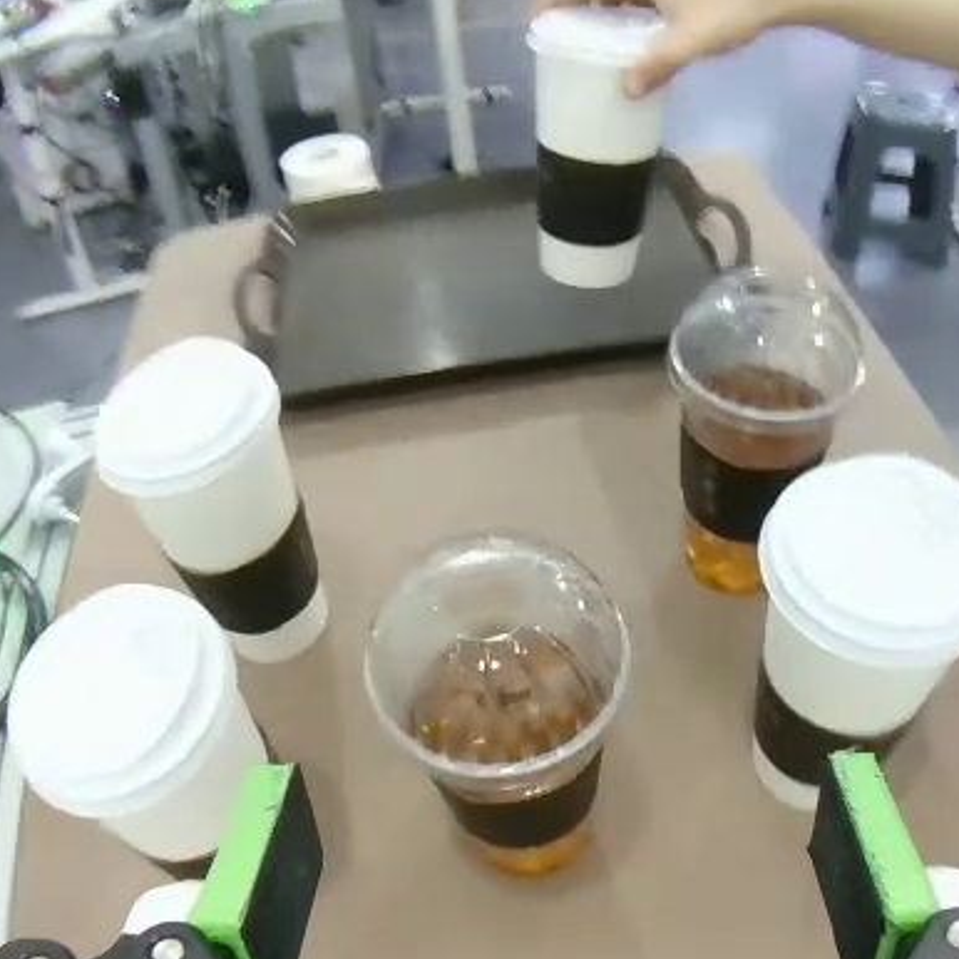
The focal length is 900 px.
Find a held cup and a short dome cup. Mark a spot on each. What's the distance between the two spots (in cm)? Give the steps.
Held cup: pixel (597, 145), depth ≈ 48.5 cm
Short dome cup: pixel (503, 699), depth ≈ 28.2 cm
Difference in the image plane ≈ 27.5 cm
Depth difference = 48.5 − 28.2 = 20.3 cm
Straight-line distance = √(difference in the image plane² + depth difference²) = √(27.5² + 20.3²) = 34.2 cm
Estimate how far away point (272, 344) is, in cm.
65.3
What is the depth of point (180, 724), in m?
0.27
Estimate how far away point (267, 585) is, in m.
0.43
